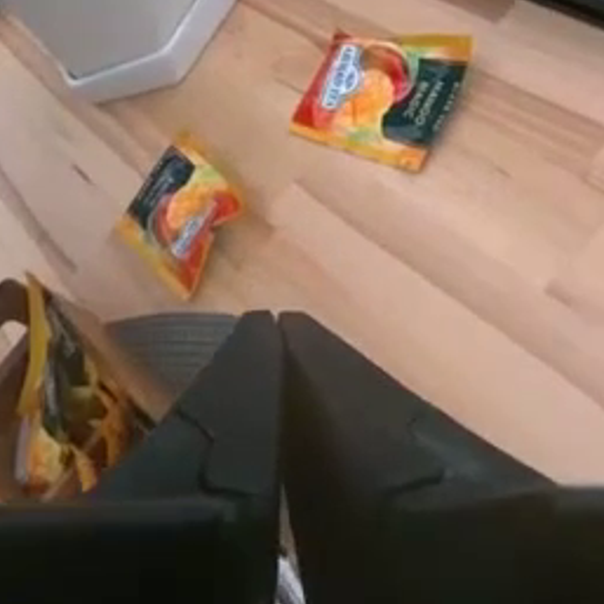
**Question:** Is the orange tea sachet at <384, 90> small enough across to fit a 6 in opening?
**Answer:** yes

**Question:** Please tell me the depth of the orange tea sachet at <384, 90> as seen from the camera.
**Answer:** 35.7 cm

